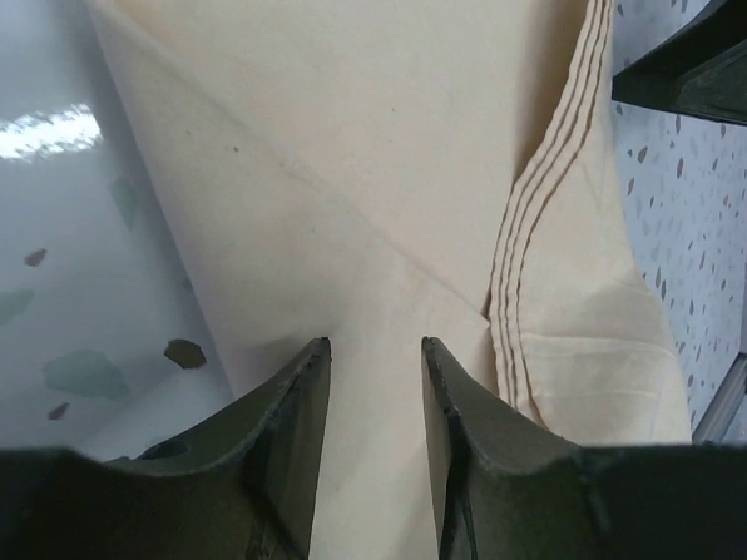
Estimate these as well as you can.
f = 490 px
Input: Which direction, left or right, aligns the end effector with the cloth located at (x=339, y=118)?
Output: In the photo, the cloth located at (x=339, y=118) is found to the left of the gripper.
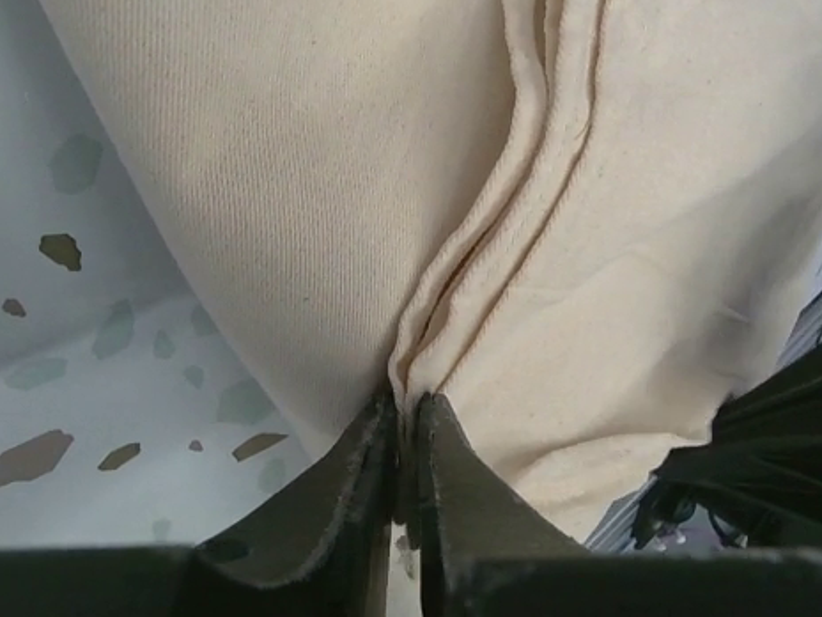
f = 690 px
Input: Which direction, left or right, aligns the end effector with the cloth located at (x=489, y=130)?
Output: In the photo, the cloth located at (x=489, y=130) is found to the right of the gripper.
